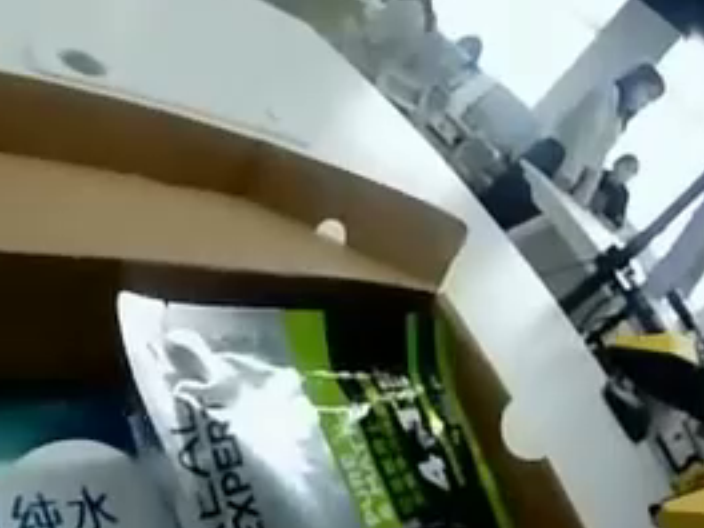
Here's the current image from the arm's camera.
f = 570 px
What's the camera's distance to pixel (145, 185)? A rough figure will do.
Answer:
Looks like 0.28 m.
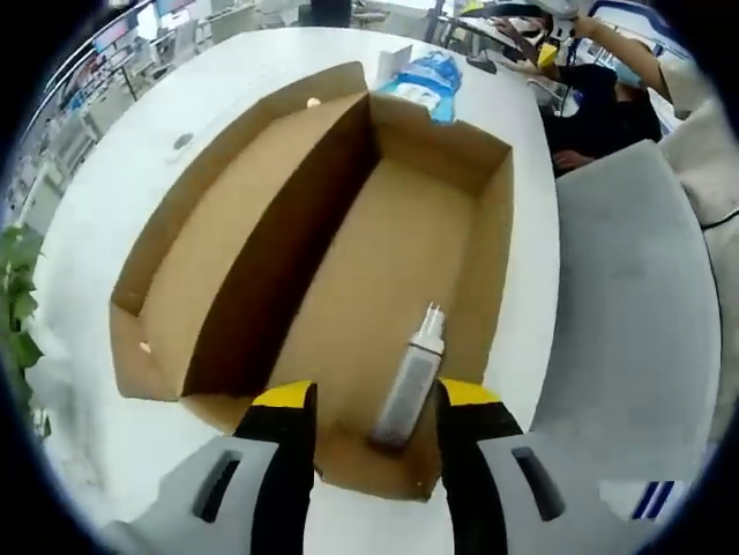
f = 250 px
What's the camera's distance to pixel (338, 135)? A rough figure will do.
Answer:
Looks like 0.18 m.
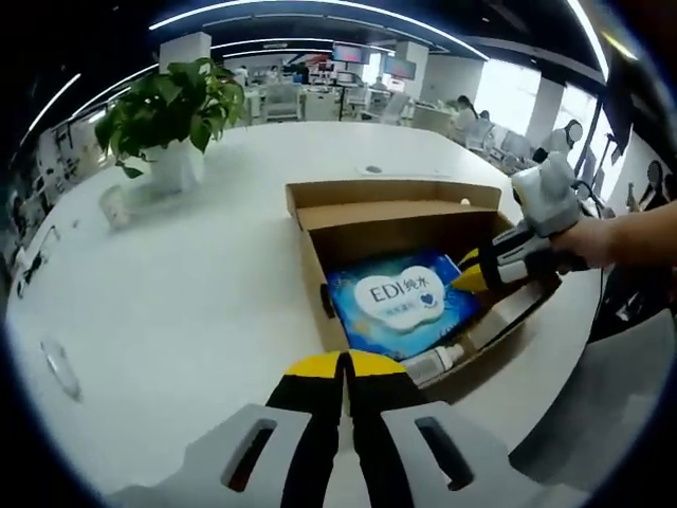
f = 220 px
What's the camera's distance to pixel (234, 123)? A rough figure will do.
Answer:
Looks like 0.43 m.
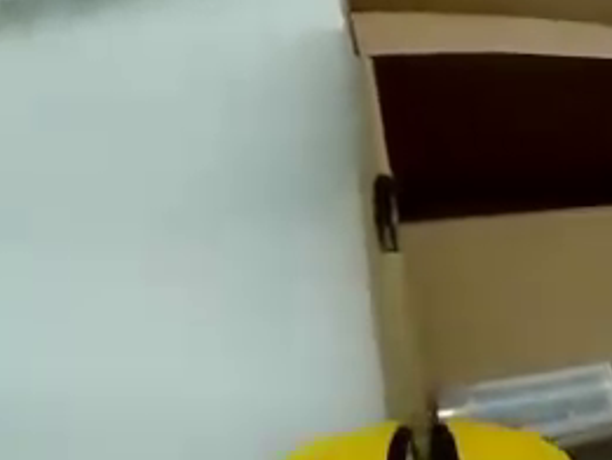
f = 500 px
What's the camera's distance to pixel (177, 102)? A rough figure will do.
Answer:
Looks like 0.31 m.
